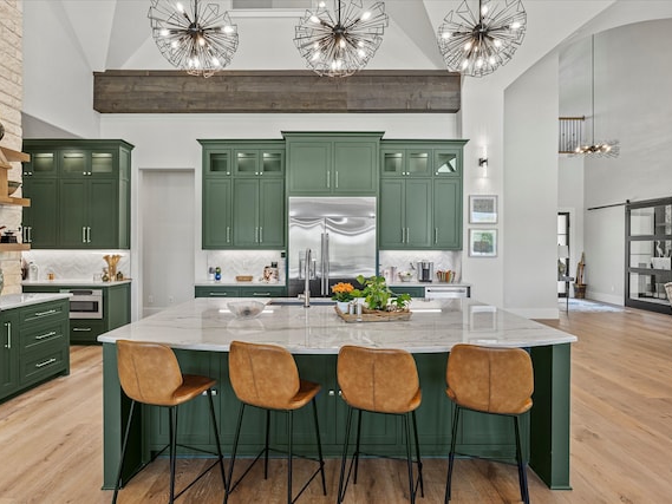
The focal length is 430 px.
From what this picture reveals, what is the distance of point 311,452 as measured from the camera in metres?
2.74

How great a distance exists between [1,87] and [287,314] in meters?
3.80

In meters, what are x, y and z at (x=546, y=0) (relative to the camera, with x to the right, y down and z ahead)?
(2.81, -3.37, 5.84)

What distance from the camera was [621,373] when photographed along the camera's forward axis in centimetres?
476

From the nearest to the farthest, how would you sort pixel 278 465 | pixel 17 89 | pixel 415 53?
pixel 278 465
pixel 17 89
pixel 415 53

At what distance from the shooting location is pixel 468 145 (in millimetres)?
6533

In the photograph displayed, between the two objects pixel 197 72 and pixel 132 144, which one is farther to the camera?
pixel 132 144

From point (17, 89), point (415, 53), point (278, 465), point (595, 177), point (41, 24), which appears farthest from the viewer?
point (595, 177)

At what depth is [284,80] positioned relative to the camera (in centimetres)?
664

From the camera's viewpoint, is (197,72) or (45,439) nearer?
(45,439)

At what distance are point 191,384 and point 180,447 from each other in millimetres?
723

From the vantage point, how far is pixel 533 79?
25.4ft

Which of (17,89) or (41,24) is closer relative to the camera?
(17,89)

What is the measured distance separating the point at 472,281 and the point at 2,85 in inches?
244

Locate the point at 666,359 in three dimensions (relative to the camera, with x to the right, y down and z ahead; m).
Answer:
(4.03, 1.31, 5.34)

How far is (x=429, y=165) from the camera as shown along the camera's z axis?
21.0 feet

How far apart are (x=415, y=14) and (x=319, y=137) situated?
2.33 m

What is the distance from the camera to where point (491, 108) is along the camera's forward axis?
6.57 metres

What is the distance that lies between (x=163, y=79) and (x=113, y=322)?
12.3 feet

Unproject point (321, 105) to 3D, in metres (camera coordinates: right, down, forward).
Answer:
(-0.22, -2.25, 6.65)

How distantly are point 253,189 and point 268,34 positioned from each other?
2.49 m

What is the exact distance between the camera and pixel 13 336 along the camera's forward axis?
3.79m

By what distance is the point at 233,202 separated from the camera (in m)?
6.30
